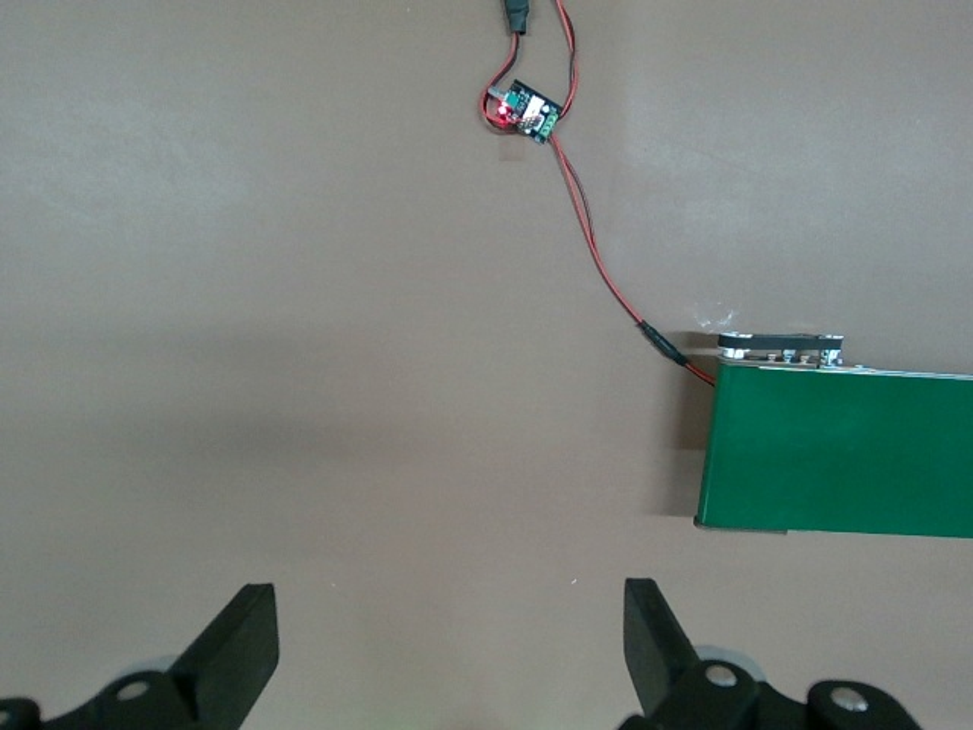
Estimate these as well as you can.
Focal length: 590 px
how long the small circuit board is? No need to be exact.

5 centimetres.

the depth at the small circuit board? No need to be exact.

51 centimetres.

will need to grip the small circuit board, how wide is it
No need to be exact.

3 centimetres.

